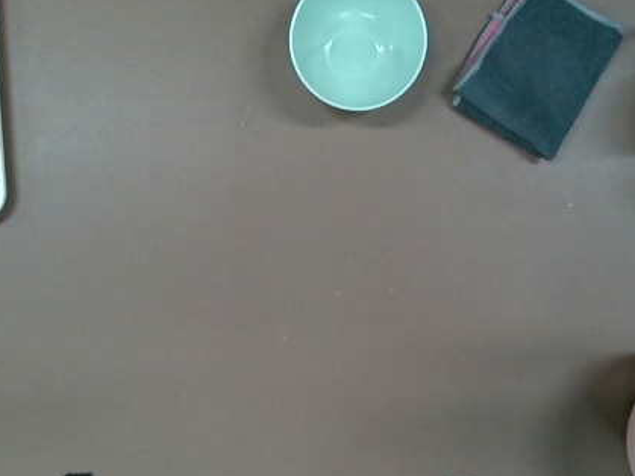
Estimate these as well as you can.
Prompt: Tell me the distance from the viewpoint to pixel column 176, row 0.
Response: 22.4 in

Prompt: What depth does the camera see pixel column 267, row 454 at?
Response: 23.3 in

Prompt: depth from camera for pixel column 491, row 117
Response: 22.3 in

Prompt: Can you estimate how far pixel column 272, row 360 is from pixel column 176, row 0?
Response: 14.1 in

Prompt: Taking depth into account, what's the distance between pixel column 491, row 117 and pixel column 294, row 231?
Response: 8.6 in

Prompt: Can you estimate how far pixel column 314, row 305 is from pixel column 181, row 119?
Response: 8.8 in

